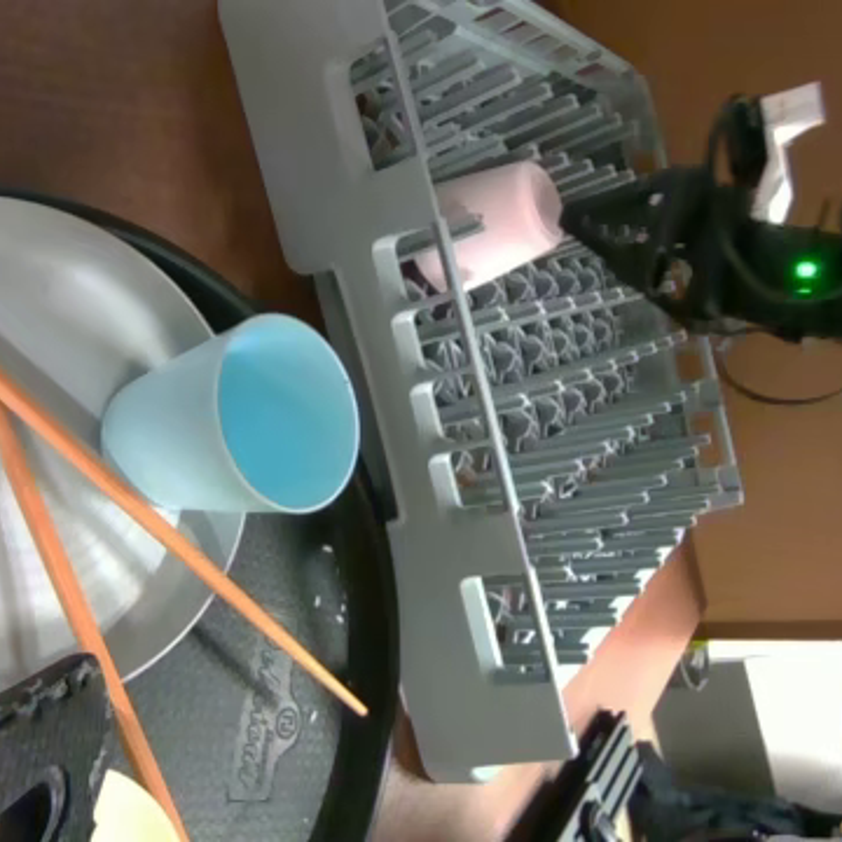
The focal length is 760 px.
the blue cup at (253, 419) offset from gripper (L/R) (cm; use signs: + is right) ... -10.0
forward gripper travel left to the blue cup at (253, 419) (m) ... 0.226
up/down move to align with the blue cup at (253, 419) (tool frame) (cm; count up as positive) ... -7.2
